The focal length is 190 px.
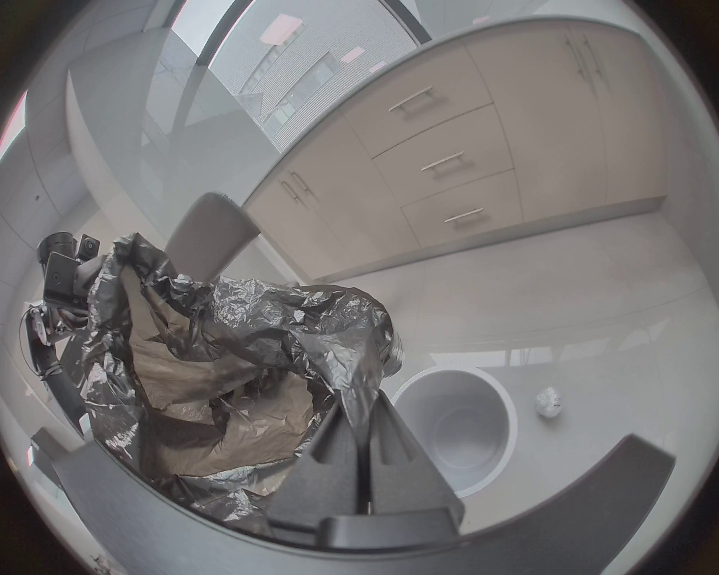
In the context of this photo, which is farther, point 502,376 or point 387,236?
point 387,236

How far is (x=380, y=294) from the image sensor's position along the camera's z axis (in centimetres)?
100.5

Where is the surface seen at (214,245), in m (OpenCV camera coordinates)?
(-0.421, -0.124, 0.473)

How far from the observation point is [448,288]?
0.768 meters

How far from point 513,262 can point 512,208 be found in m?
0.210

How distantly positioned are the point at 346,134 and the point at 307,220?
1.566 ft

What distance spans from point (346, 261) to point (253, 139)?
43.72 inches

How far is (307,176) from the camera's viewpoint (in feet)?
2.480

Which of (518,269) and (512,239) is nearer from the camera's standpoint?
(518,269)

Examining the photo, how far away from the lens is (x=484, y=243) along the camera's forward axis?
78.7cm

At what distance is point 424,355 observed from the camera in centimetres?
63.5

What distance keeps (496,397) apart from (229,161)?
1.560 meters

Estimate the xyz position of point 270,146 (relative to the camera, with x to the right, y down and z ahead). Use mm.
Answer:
(-651, -1033, 1145)

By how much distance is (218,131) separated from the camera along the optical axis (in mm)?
841

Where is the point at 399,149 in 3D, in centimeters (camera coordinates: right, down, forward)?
(13.7, -47.6, 57.4)

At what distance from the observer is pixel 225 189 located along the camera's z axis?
3.018ft

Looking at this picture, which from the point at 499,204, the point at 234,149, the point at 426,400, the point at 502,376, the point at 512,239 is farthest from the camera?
the point at 234,149

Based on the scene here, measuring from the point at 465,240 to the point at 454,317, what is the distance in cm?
38.0

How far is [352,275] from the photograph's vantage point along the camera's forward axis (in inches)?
49.74

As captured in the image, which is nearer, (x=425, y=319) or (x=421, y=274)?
(x=425, y=319)

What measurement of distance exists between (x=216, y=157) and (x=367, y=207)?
99.5cm

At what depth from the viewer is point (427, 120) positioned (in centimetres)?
47.0

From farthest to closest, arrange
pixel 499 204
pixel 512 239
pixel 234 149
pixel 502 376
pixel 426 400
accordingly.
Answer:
pixel 234 149
pixel 512 239
pixel 499 204
pixel 502 376
pixel 426 400
